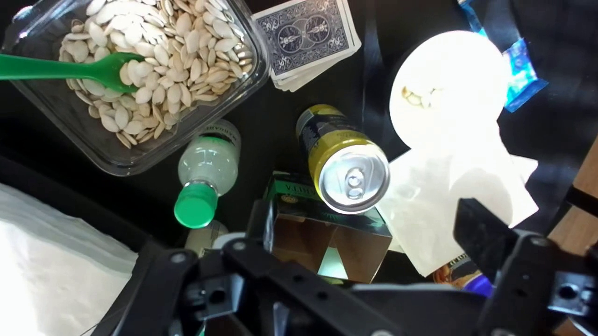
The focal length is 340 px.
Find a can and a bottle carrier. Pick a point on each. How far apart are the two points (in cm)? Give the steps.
Can: pixel (344, 156), depth ≈ 24.3 cm
Bottle carrier: pixel (299, 238), depth ≈ 31.5 cm
Difference in the image plane ≈ 8.0 cm
Depth difference = 31.5 - 24.3 = 7.2 cm
Total distance = √(difference in the image plane² + depth difference²) = √(8.0² + 7.2²) = 10.8 cm
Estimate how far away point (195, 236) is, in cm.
37.3
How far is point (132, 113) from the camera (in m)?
0.320
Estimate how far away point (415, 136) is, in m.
0.347
